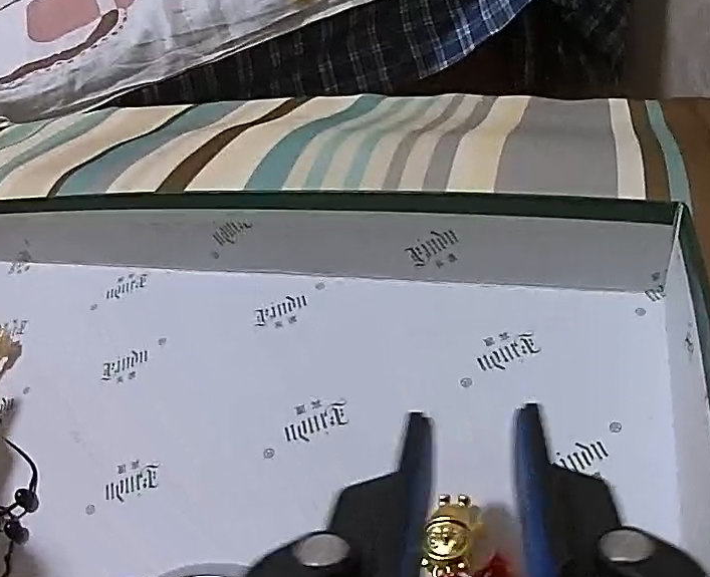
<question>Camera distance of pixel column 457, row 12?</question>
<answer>About 66.4 centimetres.</answer>
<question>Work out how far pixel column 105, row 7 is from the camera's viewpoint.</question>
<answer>About 58.3 centimetres.</answer>
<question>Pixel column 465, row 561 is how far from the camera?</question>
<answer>About 13.0 centimetres.</answer>
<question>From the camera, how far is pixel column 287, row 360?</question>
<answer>About 19.1 centimetres.</answer>
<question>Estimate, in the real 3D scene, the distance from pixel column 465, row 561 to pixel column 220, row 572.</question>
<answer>About 6.1 centimetres.</answer>
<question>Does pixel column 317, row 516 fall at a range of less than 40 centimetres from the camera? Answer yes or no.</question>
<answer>Yes.</answer>
